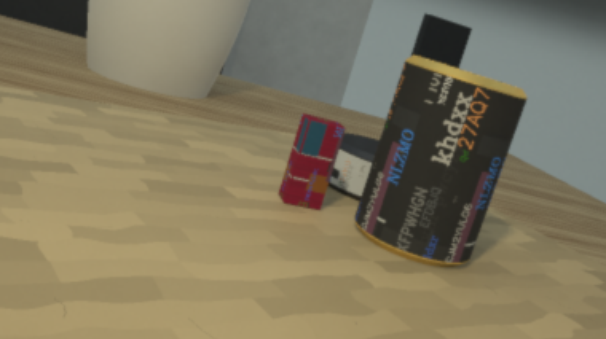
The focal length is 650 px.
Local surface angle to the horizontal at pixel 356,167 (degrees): 90
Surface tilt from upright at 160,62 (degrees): 12
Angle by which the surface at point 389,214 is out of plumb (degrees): 0
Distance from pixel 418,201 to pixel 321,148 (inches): 3
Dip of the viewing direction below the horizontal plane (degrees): 13
